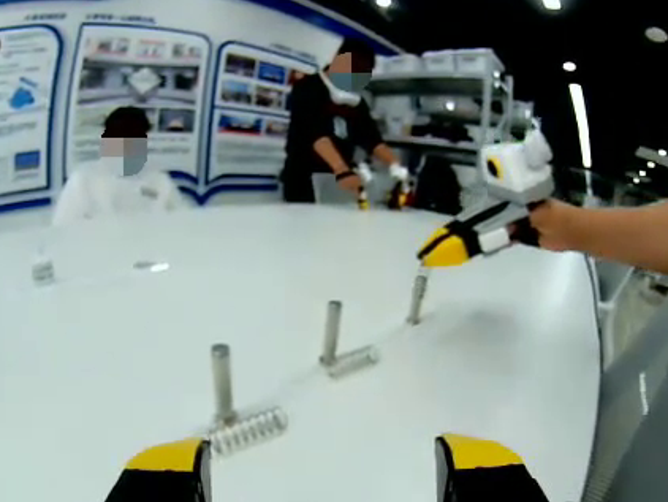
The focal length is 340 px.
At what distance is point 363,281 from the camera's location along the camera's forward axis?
521 mm

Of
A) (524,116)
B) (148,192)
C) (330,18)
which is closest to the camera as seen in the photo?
(148,192)

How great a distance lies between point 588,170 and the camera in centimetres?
338.1

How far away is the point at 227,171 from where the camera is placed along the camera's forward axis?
236.6cm

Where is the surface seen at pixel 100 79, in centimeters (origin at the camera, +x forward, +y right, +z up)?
(150.5, -140.6, 110.8)

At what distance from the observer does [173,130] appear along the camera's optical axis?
198.0 centimetres

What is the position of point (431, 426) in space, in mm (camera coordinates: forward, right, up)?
(213, 73, -126)

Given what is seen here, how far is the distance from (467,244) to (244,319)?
0.254 m

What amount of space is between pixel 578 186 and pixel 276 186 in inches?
147.14

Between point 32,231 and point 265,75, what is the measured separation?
86.30 inches

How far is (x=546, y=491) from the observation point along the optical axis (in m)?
0.145

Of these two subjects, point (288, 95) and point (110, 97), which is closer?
point (110, 97)

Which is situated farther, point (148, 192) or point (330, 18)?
point (330, 18)

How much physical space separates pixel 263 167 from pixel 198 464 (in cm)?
265.4

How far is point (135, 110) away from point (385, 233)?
1.117m

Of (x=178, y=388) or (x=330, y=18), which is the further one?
(x=330, y=18)

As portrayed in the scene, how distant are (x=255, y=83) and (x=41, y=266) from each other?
2.386 meters

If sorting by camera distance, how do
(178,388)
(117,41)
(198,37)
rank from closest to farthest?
1. (178,388)
2. (117,41)
3. (198,37)

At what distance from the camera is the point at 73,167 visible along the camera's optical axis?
1546 mm

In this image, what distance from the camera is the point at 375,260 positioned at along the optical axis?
2.122ft

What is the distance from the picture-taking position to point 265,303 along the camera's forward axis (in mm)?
396

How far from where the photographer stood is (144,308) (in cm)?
33.8

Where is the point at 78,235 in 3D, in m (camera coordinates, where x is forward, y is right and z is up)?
(0.626, -0.600, 0.054)
